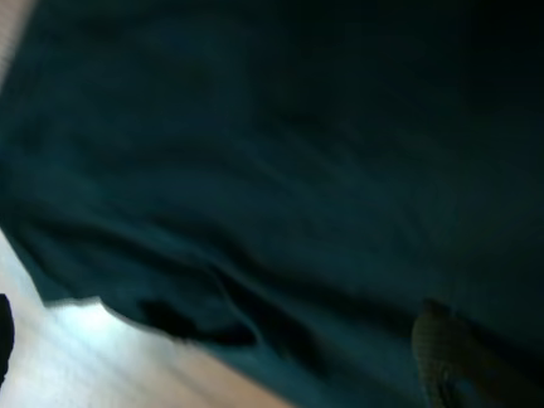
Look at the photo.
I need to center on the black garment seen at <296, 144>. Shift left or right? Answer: right
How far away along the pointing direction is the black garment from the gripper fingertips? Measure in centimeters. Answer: 11
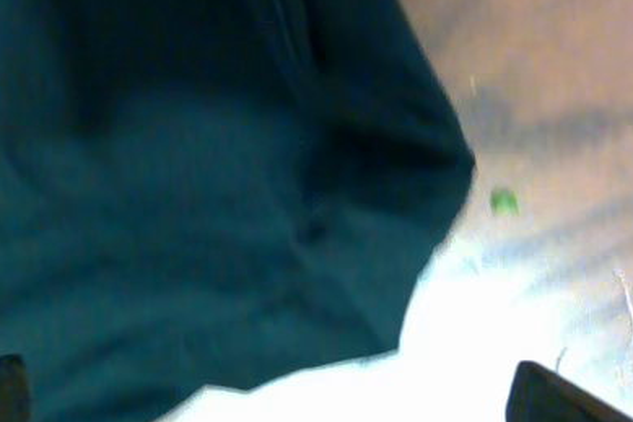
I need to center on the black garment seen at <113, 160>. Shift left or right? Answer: left
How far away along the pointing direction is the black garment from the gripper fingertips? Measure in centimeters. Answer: 8
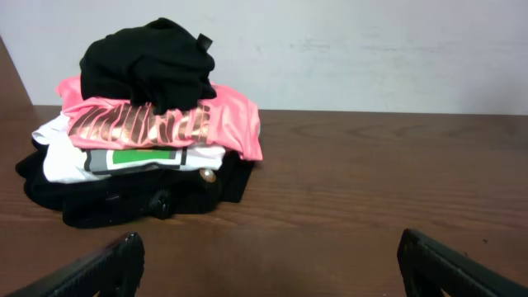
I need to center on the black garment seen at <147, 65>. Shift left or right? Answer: left
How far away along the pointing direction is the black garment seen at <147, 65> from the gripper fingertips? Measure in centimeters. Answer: 23
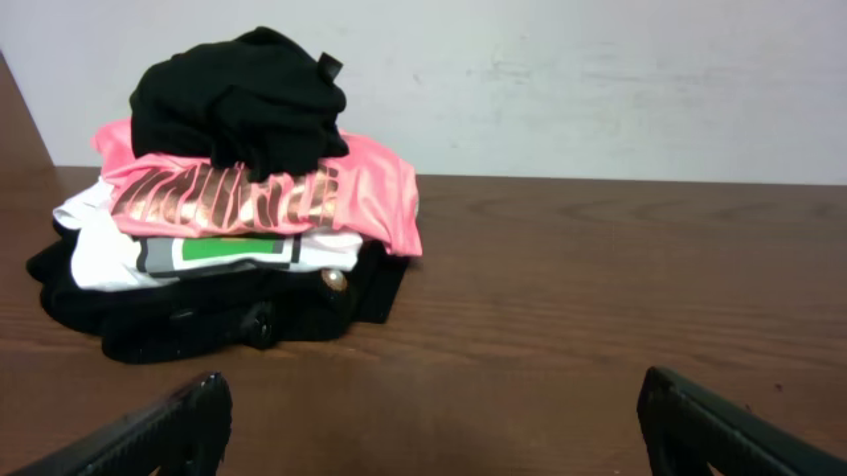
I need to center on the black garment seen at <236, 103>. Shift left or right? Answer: left
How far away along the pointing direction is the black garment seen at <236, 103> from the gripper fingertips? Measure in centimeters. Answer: 23
